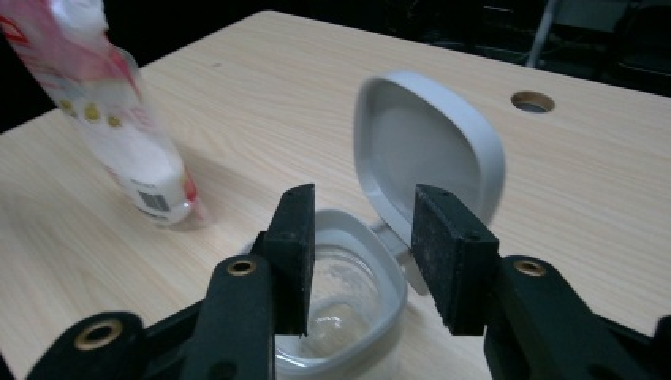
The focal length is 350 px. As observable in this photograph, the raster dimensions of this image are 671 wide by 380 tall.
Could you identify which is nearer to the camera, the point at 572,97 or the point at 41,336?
the point at 41,336

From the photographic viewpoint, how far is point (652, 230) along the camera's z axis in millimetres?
282

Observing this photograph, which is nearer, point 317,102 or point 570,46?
point 317,102

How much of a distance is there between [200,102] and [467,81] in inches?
14.32

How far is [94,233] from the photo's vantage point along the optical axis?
32.3 centimetres

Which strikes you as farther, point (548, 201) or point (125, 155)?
point (548, 201)

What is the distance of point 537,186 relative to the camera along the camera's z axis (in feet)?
1.064

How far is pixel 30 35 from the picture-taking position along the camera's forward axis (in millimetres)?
213

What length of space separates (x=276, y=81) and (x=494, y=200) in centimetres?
43.5

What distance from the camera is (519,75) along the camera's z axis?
46.0cm

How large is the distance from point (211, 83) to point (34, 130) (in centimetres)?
23.7

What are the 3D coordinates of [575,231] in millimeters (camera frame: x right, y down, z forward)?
(201, 35, 286)

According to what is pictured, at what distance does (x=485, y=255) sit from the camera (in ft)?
0.233

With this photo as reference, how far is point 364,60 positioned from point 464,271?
49.5 centimetres

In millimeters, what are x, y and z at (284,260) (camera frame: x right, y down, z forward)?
(-11, 15, 71)

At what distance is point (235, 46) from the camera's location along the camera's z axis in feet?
1.930

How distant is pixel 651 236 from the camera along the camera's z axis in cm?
27.8

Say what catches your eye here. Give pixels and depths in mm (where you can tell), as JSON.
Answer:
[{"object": "lid", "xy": [431, 155], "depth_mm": 136}, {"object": "jar", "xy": [348, 309]}]
